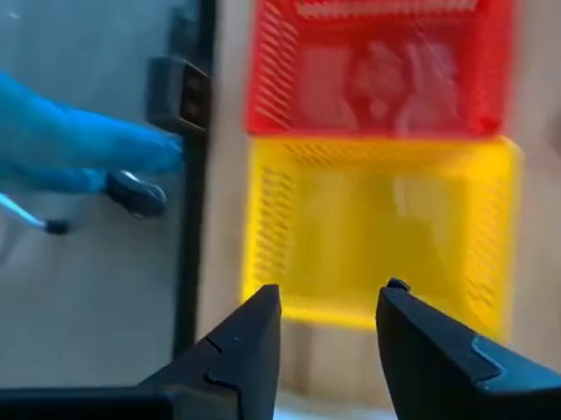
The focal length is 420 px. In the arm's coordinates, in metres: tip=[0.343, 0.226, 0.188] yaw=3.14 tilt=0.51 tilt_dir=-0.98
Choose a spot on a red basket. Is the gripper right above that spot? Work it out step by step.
Red basket: pixel (374, 68)
Going straight down, the gripper lands at: (389, 272)
Offset right in the picture ≈ -0.007 m
Offset up in the picture ≈ 0.141 m
Picture right, in the arm's axes = (cos(yaw), sin(yaw)) = (cos(3.14), sin(3.14)) = (-1.000, 0.002)
Picture up, in the arm's axes = (-sin(yaw), cos(yaw)) = (-0.002, -1.000)
Move = offset right × picture right + offset up × picture up = -0.007 × (-1.000, 0.002) + 0.141 × (-0.002, -1.000) = (0.007, -0.141) m
New position = tip + move = (0.343, 0.226) + (0.007, -0.141) = (0.350, 0.085) m
Distance to move = √(0.007² + (-0.141)²) = 0.141 m
Lined up (within 0.02 m)? 0.141 ≥ 0.02, so no
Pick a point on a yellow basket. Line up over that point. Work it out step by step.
Yellow basket: pixel (374, 210)
Going straight down, the gripper lands at: (389, 272)
Offset right in the picture ≈ -0.010 m
Offset up in the picture ≈ 0.043 m
Picture right, in the arm's axes = (cos(yaw), sin(yaw)) = (cos(3.14), sin(3.14)) = (-1.000, 0.002)
Picture up, in the arm's axes = (-sin(yaw), cos(yaw)) = (-0.002, -1.000)
Move = offset right × picture right + offset up × picture up = -0.010 × (-1.000, 0.002) + 0.043 × (-0.002, -1.000) = (0.010, -0.043) m
New position = tip + move = (0.343, 0.226) + (0.010, -0.043) = (0.353, 0.183) m
Distance to move = √(0.010² + (-0.043)²) = 0.044 m
Lined up before moving (within 0.02 m)? 0.044 ≥ 0.02, so no
